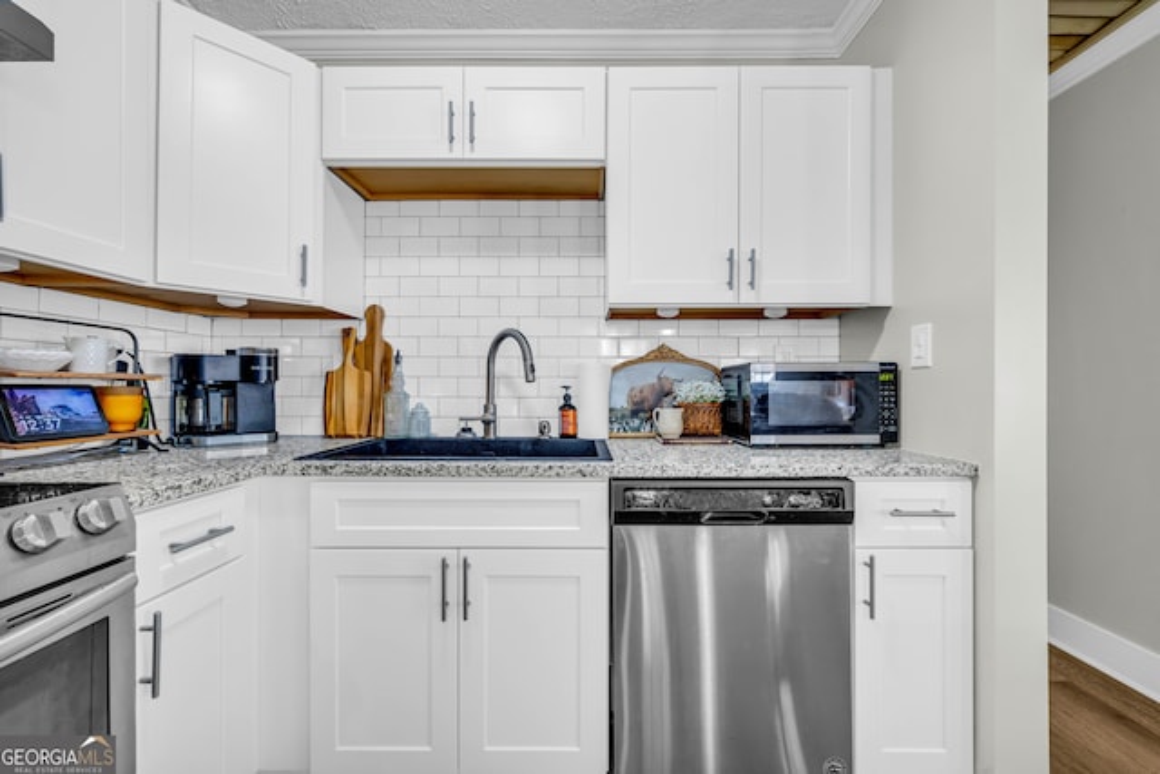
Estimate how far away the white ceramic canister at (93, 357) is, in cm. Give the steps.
Edges: (70, 352), (115, 352)
True size ≈ 12.2 cm
Size in the image = 115 - 70 = 45 px
Focal length ≈ 620 px
Depth = focal length · true size / size in the image = 620 · 12.2 / 45 = 168.1 cm
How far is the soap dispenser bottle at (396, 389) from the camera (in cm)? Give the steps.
Edges: (398, 350), (395, 437)
True size ≈ 32.7 cm
Size in the image = √((398 - 395)² + (437 - 350)²) = 87 px
Depth = focal length · true size / size in the image = 620 · 32.7 / 87 = 233.0 cm
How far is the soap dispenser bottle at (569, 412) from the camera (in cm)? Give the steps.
Edges: (568, 385), (568, 439)
True size ≈ 19.8 cm
Size in the image = 439 - 385 = 54 px
Depth = focal length · true size / size in the image = 620 · 19.8 / 54 = 227.3 cm
